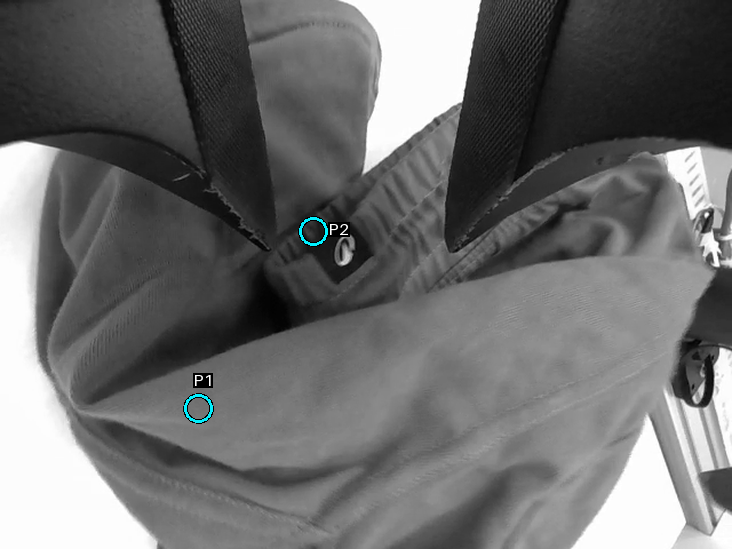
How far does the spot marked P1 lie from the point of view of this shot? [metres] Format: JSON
{"result_m": 0.112}
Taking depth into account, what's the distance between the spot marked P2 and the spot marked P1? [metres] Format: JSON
{"result_m": 0.074}
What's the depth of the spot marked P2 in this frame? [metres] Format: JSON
{"result_m": 0.163}
